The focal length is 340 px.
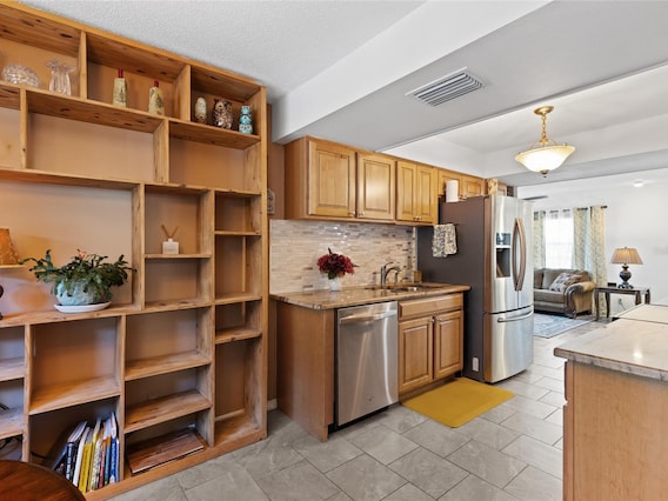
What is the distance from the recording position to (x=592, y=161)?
378 centimetres

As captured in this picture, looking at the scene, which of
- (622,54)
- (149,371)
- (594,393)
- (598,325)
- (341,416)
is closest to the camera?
(594,393)

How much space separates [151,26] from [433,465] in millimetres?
3102

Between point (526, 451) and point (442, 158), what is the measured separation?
3.04 meters

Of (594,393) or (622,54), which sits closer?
(594,393)

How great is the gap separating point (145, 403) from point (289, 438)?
1.02 m

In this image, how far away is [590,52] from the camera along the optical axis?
1.64 metres

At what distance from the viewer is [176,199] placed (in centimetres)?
234

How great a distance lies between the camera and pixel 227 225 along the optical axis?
259 cm

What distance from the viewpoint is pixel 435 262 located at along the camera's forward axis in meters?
3.97

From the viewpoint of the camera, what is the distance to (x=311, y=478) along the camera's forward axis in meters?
2.01

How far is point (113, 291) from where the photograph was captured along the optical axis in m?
2.10

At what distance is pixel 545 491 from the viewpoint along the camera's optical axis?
1.94 meters

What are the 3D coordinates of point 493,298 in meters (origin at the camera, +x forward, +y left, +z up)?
(3.48, -1.60, -0.48)

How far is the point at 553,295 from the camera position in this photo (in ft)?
21.9

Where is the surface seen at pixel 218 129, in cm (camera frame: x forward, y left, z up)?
(224, 79, 81)

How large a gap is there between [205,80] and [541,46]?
6.55 ft

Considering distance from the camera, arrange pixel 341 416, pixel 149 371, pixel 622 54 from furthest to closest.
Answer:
pixel 341 416
pixel 149 371
pixel 622 54

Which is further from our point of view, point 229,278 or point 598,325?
point 598,325

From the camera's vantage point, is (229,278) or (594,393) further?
(229,278)

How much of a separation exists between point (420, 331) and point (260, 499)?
1.86 m

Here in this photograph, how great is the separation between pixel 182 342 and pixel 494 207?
312 cm

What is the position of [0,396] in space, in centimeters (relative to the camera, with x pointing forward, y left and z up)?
(174, 181, -79)
